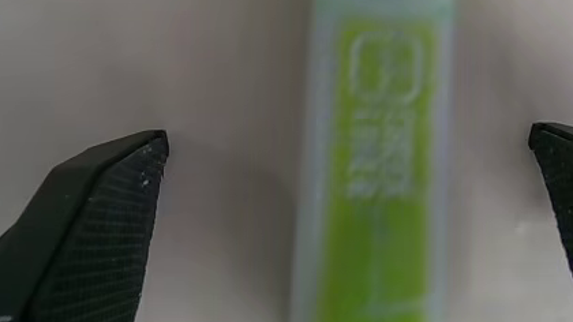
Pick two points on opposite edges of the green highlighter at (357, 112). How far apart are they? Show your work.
Real span ≈ 2.3 cm
Edges: (307, 109), (446, 119)
Span in pixels = √((446 − 307)² + (119 − 109)²) = 139 px
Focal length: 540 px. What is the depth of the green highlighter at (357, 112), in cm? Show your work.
Depth = focal length × real span / span in pixels = 540 × 2.3 / 139 = 8.9 cm
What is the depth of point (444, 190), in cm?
9.4
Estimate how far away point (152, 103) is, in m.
0.105
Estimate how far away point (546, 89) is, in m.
0.107
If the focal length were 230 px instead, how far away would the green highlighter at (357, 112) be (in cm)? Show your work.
Depth = focal length × real span / span in pixels = 230 × 2.3 / 139 = 3.8 cm
